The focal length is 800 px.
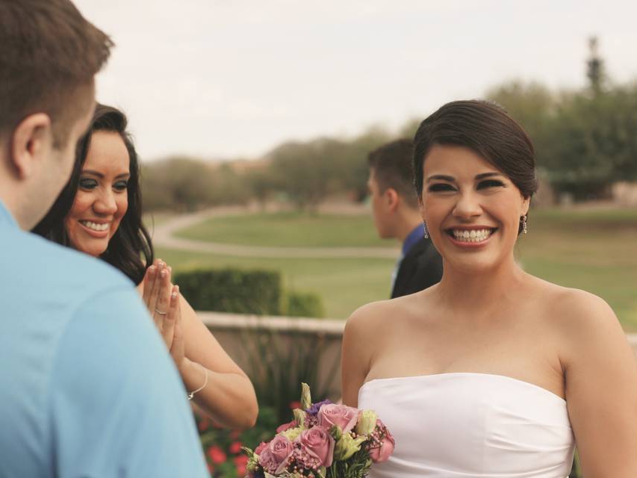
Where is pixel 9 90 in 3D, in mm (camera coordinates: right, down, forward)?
(-467, -224, 1213)

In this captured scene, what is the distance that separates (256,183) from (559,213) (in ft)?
89.5

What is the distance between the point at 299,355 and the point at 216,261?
30823 mm

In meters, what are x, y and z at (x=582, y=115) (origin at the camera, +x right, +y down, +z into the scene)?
(13.95, -6.52, 42.25)

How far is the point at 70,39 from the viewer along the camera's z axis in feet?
4.09

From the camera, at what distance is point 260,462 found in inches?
99.1

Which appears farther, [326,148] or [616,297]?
[326,148]

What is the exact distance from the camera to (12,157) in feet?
4.08

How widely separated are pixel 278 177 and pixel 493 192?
6329cm

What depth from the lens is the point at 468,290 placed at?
308 cm

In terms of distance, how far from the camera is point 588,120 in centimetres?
4175

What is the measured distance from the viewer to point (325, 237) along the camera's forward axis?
48749mm

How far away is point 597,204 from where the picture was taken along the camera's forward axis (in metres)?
65.2

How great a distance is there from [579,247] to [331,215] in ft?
85.1

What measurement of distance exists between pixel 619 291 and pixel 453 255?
23.4m

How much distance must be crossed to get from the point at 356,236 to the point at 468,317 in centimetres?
4442

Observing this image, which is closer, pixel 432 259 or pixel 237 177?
pixel 432 259

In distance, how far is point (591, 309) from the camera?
2.75m

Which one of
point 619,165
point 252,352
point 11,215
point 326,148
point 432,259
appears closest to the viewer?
point 11,215

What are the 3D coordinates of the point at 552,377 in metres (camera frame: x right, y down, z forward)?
(0.81, 0.48, 2.77)

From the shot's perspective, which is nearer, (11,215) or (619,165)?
(11,215)

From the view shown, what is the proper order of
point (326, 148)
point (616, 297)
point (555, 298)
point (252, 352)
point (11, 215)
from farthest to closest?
point (326, 148) > point (616, 297) > point (252, 352) > point (555, 298) > point (11, 215)

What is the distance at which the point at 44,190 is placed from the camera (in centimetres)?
128
